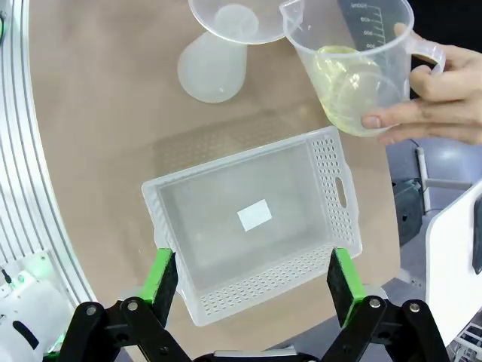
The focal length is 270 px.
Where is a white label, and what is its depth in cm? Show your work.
Pixel: (257, 214)
Edges: (241, 222), (268, 208)
Span in pixels = √((268 − 241)² + (222 − 208)²) = 30 px
True span ≈ 5.0 cm
Depth = focal length × true span / span in pixels = 270 × 5.0 / 30 = 45.0 cm
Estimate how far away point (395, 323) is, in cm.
8.5
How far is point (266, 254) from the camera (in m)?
0.447
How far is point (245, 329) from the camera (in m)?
0.446
